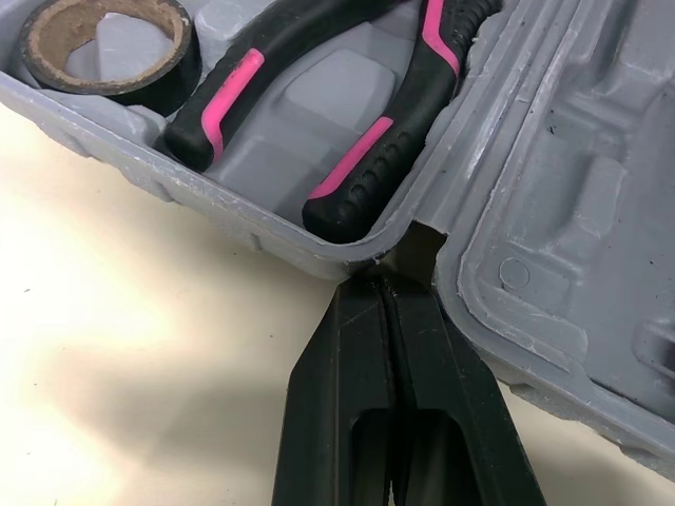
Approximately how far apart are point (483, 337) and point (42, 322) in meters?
0.094

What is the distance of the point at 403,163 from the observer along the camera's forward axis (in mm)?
92

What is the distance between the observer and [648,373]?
0.085m

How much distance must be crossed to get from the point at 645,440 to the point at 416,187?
0.197ft

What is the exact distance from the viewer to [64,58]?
0.349ft

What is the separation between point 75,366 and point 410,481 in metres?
0.073

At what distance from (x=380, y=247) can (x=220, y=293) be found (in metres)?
0.039

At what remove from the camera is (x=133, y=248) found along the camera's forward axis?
0.096 metres

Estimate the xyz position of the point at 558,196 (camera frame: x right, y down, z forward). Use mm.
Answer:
(54, -14, 102)

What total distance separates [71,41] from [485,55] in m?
0.106

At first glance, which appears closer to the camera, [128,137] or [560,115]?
[128,137]

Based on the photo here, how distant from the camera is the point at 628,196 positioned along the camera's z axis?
0.342 feet

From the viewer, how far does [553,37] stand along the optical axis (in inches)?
4.26

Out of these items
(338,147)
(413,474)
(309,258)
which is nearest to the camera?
(413,474)

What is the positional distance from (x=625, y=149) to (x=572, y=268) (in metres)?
0.044

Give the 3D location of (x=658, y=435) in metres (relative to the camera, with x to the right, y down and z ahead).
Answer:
(0.054, 0.031, 0.070)

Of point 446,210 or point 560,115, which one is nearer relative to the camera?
point 446,210

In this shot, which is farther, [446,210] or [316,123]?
[316,123]

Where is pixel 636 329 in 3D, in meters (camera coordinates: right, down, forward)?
(0.065, 0.017, 0.090)

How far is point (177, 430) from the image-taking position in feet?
0.280

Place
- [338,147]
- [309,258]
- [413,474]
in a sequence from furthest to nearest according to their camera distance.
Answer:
[338,147] > [309,258] > [413,474]

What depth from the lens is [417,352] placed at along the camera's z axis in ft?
0.212

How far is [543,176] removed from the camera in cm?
10.4
